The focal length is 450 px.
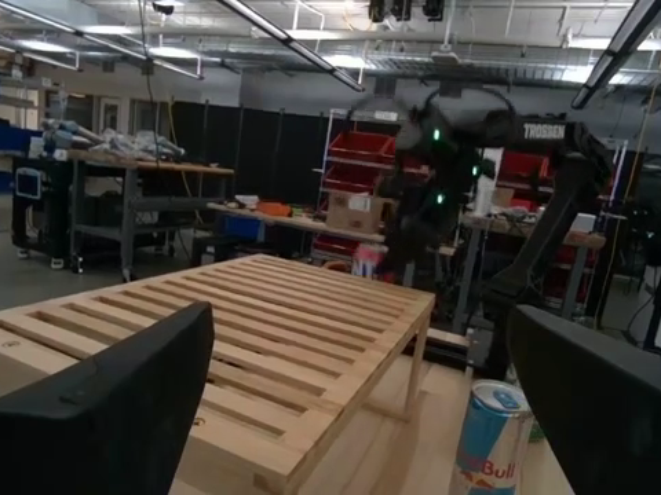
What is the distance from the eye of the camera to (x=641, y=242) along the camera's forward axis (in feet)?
11.211

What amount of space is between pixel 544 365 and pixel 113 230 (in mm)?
3851

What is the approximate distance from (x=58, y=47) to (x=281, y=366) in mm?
6031

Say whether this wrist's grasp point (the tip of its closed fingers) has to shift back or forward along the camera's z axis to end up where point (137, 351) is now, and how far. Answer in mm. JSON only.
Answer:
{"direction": "back", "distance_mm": 34}

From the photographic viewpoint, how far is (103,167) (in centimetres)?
365.1

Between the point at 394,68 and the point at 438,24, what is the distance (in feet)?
2.076

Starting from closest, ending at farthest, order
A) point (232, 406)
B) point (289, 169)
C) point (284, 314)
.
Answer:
point (232, 406)
point (284, 314)
point (289, 169)

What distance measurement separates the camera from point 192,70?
16.477 feet

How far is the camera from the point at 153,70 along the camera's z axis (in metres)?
5.014

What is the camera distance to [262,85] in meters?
5.017

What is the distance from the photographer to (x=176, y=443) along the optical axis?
8.5 centimetres

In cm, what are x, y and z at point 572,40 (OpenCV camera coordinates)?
(223.8, -192.1, 410.0)

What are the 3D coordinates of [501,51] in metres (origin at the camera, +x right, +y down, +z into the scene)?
(1.773, -2.031, 4.595)

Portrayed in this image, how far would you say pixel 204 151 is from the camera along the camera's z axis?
4496 mm

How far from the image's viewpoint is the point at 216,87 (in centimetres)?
505.0

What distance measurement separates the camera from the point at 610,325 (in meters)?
3.647

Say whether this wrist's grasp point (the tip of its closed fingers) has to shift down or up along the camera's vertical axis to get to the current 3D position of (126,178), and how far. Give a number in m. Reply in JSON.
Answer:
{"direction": "up", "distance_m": 0.568}

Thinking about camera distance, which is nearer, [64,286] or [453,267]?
[453,267]

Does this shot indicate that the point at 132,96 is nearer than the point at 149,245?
No

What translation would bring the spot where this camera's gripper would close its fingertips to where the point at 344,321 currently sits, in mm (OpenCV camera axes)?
(3, 47, 296)

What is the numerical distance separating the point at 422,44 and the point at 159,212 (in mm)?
3180

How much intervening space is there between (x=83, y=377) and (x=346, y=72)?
17.166 feet

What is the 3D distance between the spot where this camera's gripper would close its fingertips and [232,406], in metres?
0.157

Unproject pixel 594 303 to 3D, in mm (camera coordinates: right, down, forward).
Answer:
(2131, 451, 3568)

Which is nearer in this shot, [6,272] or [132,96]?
[6,272]

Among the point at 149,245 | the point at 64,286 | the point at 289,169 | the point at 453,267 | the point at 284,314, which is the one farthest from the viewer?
the point at 289,169

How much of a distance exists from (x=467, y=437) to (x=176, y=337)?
36.0 centimetres
